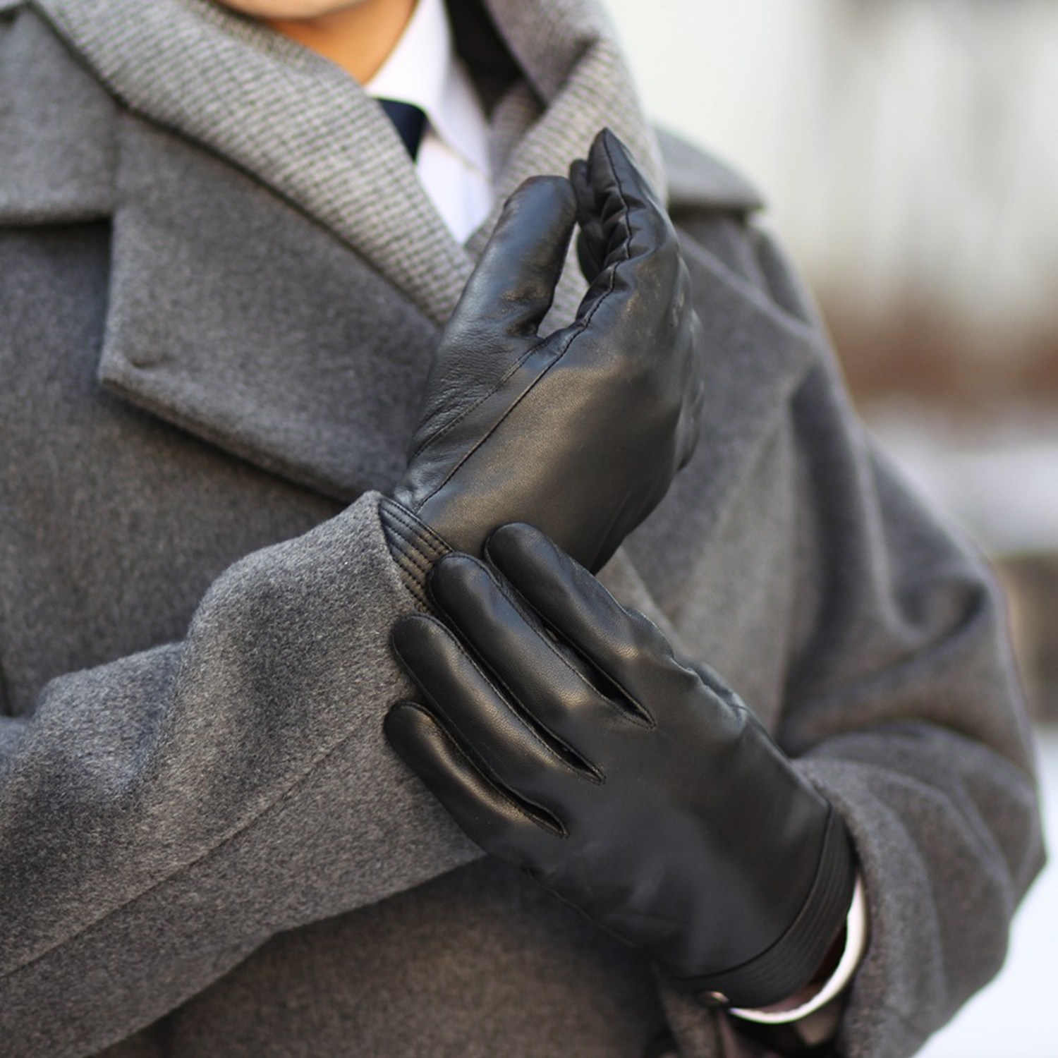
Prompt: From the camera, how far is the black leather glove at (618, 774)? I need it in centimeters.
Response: Roughly 70.4 cm from the viewpoint.

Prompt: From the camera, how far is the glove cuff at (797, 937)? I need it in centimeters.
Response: Roughly 79.2 cm from the viewpoint.

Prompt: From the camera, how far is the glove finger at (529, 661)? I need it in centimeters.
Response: Roughly 68.9 cm from the viewpoint.

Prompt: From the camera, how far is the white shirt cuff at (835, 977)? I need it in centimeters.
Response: Roughly 82.6 cm from the viewpoint.

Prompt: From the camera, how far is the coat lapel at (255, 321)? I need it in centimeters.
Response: Roughly 81.7 cm from the viewpoint.

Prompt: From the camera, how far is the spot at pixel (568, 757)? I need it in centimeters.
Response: Roughly 70.5 cm from the viewpoint.

